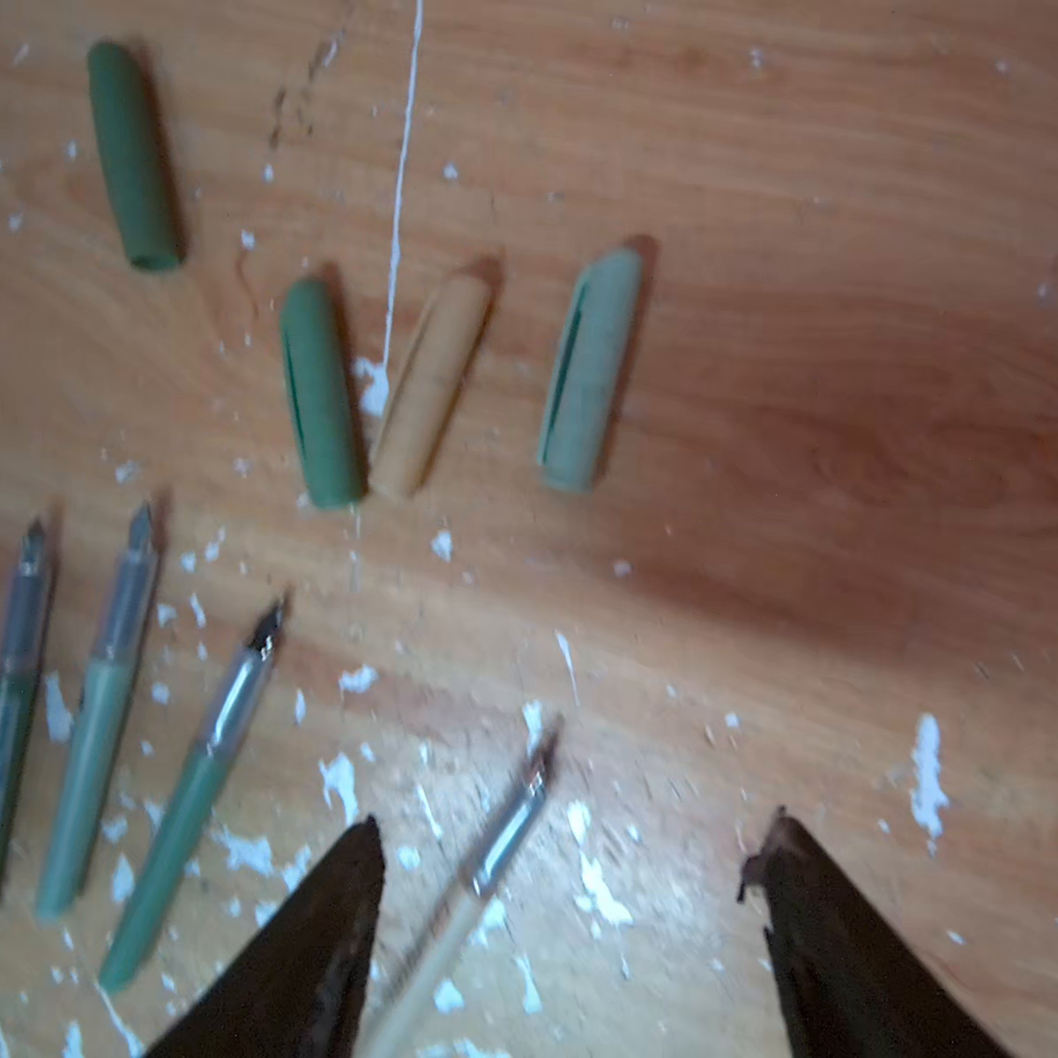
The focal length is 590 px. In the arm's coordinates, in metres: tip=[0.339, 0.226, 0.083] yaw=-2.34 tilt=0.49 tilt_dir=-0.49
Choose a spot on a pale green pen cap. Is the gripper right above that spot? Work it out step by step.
Pale green pen cap: pixel (607, 288)
Spot straight below the gripper: (614, 717)
Error right in the image ≈ -0.002 m
Error up in the image ≈ 0.105 m
Image right, in the arm's axes = (cos(yaw), sin(yaw)) = (cos(-2.34), sin(-2.34)) = (-0.696, -0.718)
Image up, in the arm's axes = (-sin(yaw), cos(yaw)) = (0.718, -0.696)
Move = error right × image right + error up × image up = -0.002 × (-0.696, -0.718) + 0.105 × (0.718, -0.696) = (0.077, -0.072) m
Target = tip + move = (0.339, 0.226) + (0.077, -0.072) = (0.416, 0.154) m
Length of the move = √(0.077² + (-0.072)²) = 0.105 m
Lined up (within 0.02 m)? 0.105 ≥ 0.02, so no
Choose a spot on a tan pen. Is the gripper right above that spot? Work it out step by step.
Tan pen: pixel (431, 957)
Spot straight below the gripper: (614, 717)
Error right in the image ≈ -0.053 m
Error up in the image ≈ -0.068 m
Image right, in the arm's axes = (cos(yaw), sin(yaw)) = (cos(-2.34), sin(-2.34)) = (-0.696, -0.718)
Image up, in the arm's axes = (-sin(yaw), cos(yaw)) = (0.718, -0.696)
Move = error right × image right + error up × image up = -0.053 × (-0.696, -0.718) + (-0.068) × (0.718, -0.696) = (-0.012, 0.085) m
Target = tip + move = (0.339, 0.226) + (-0.012, 0.085) = (0.327, 0.311) m
Length of the move = √((-0.012)² + 0.085²) = 0.086 m
Lined up (within 0.02 m)? 0.086 ≥ 0.02, so no
